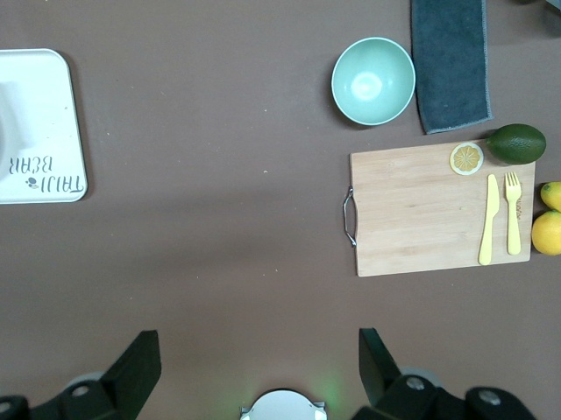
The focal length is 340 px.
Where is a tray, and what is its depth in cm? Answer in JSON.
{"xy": [44, 131], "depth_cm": 61.0}
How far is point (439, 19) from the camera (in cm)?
56.0
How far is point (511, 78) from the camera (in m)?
0.581
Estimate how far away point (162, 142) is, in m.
0.614
